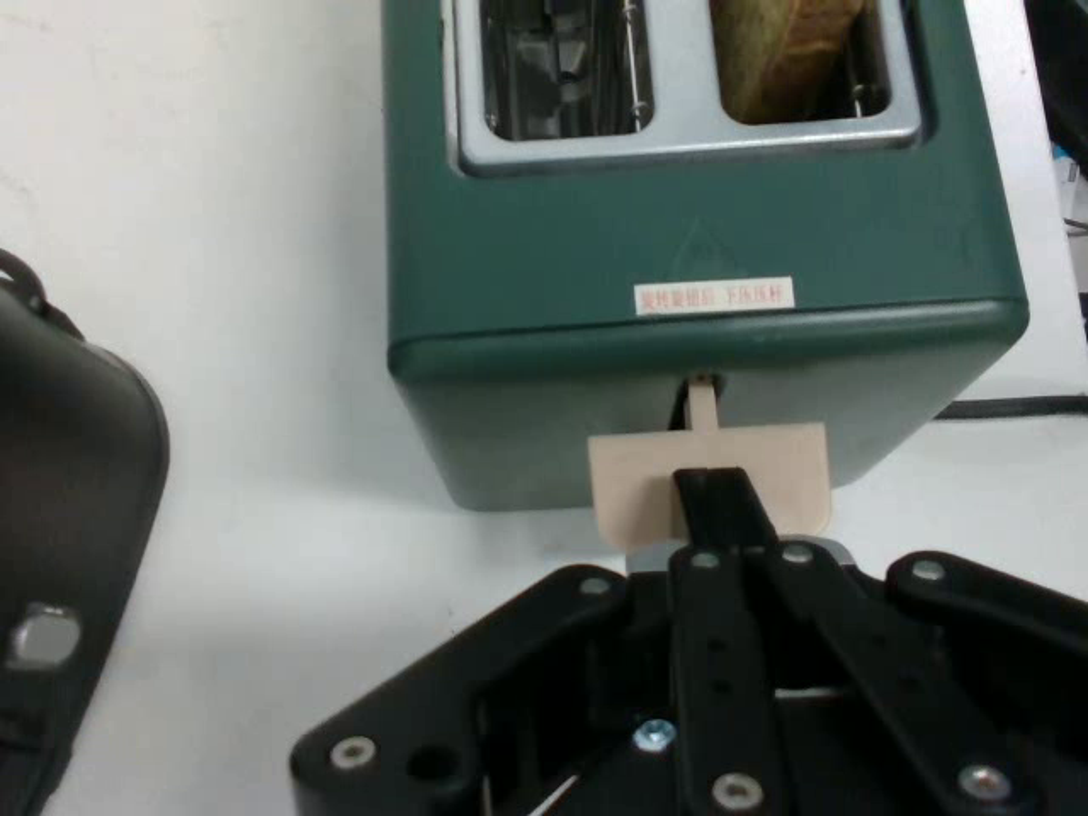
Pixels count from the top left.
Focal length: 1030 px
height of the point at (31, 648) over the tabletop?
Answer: 49 mm
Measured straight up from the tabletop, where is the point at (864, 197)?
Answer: 159 mm
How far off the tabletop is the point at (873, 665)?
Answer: 221 mm
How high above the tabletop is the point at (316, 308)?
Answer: 0 mm
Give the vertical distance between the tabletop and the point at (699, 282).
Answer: 159 mm
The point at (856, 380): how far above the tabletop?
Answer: 134 mm
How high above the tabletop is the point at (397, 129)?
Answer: 156 mm
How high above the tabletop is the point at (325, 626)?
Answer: 0 mm
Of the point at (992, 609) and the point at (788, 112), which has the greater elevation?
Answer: the point at (992, 609)
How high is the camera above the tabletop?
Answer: 339 mm
